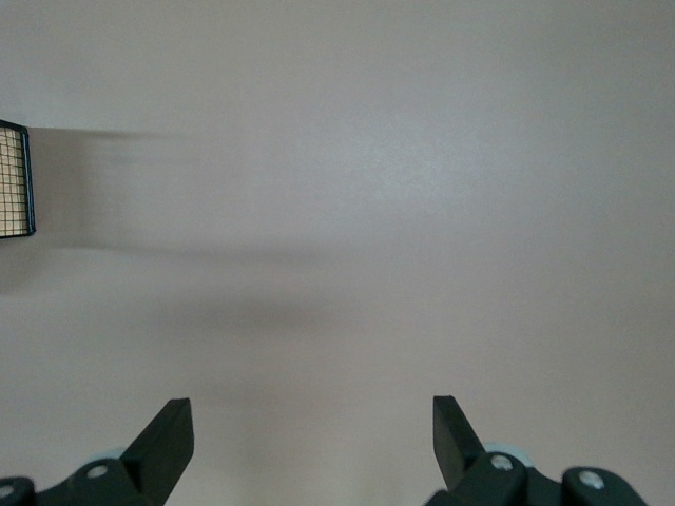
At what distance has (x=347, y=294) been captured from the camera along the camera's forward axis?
621 mm

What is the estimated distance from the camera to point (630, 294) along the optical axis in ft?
2.033

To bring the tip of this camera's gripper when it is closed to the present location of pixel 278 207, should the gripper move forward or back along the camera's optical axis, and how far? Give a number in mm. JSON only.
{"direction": "forward", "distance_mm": 442}

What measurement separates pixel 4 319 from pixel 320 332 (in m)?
0.490

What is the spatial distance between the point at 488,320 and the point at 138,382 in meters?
0.555

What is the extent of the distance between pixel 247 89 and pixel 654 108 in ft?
1.937

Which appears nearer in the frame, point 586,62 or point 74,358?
point 586,62

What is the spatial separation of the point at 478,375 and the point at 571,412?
0.163 metres

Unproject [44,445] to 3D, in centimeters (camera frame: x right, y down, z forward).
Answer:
(-47.6, 30.8, 65.2)

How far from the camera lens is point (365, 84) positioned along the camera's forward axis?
585mm

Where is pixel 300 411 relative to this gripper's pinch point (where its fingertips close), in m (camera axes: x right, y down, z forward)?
(-0.053, 0.189, 0.480)

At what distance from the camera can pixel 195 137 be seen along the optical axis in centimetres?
59.4

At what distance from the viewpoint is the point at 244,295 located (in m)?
0.622

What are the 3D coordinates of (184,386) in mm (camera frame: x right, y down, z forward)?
(-246, 208, 640)

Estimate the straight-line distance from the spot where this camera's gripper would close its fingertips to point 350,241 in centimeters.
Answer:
45.5

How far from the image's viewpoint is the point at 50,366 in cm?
63.7

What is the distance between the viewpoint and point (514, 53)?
0.578 m

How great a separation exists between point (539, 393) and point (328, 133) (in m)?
0.519

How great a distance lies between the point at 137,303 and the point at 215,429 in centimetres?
23.5

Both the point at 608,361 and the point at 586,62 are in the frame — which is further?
the point at 608,361

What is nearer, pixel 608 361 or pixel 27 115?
pixel 27 115

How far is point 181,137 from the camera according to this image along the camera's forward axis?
59.4 centimetres

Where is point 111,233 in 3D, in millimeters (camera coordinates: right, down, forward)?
(-345, -32, 612)

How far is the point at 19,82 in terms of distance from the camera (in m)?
0.585

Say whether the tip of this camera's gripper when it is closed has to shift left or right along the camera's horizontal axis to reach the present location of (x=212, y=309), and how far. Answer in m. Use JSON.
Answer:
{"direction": "left", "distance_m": 0.185}
